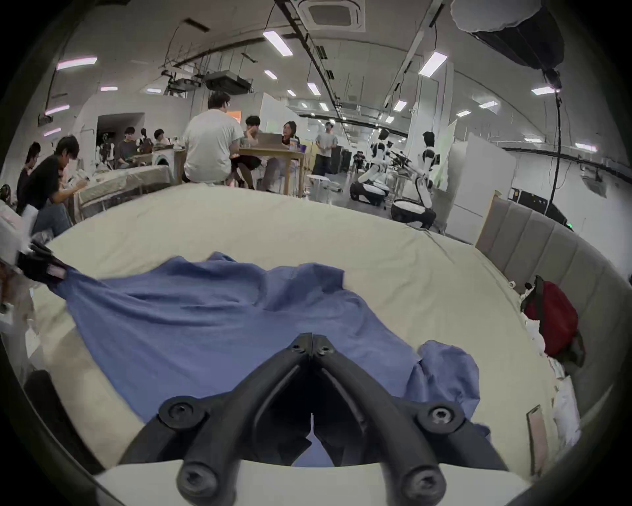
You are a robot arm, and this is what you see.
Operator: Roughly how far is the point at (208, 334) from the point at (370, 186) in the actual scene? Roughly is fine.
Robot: 3668 millimeters
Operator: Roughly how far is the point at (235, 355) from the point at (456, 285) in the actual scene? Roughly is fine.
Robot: 594 millimeters
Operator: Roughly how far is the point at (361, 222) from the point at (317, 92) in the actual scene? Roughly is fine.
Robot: 7527 millimeters
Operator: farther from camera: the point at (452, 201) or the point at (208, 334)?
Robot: the point at (452, 201)
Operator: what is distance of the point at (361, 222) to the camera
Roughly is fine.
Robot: 811 millimeters
